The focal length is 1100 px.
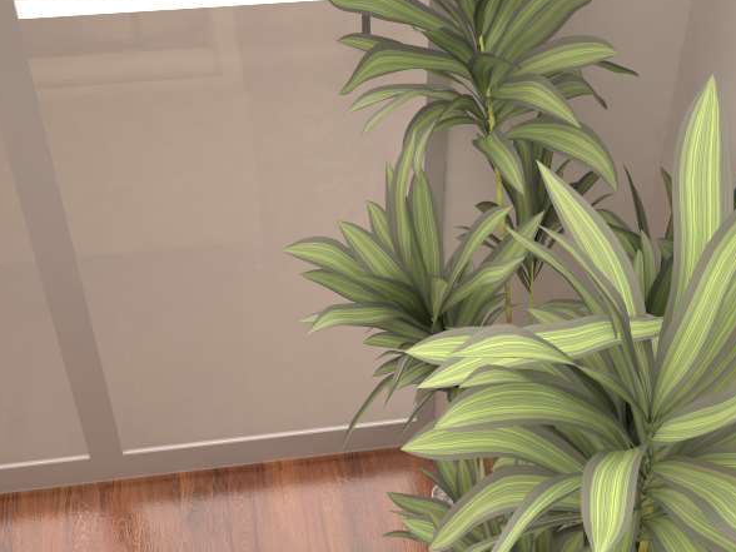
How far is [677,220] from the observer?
1194 millimetres

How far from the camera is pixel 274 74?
8.88ft

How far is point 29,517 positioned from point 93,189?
3.77ft

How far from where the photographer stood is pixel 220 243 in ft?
9.77

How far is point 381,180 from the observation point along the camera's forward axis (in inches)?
115

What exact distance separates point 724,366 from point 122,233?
78.7 inches

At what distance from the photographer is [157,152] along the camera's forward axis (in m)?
2.79

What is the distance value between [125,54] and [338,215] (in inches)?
27.1

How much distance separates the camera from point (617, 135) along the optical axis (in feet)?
9.73

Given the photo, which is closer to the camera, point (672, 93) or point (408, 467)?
point (672, 93)

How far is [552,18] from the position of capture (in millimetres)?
2294

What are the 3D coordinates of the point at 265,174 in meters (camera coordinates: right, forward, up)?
(-0.26, 2.87, 0.25)

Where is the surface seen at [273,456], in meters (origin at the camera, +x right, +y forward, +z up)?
(-0.30, 3.50, -0.58)

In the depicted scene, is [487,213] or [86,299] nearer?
[487,213]

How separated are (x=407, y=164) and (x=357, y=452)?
1750 millimetres

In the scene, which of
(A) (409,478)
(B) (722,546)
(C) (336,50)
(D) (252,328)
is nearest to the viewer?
(B) (722,546)

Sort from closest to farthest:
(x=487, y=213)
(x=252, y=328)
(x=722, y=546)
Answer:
(x=722, y=546) < (x=487, y=213) < (x=252, y=328)

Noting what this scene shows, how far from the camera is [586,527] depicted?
3.58 ft

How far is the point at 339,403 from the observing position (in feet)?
11.2

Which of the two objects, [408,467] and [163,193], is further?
[408,467]

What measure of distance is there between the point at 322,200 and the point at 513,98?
37.6 inches

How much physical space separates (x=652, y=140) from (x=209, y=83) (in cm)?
118

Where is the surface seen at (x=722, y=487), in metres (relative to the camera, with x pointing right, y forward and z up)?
(0.40, 1.22, -0.24)
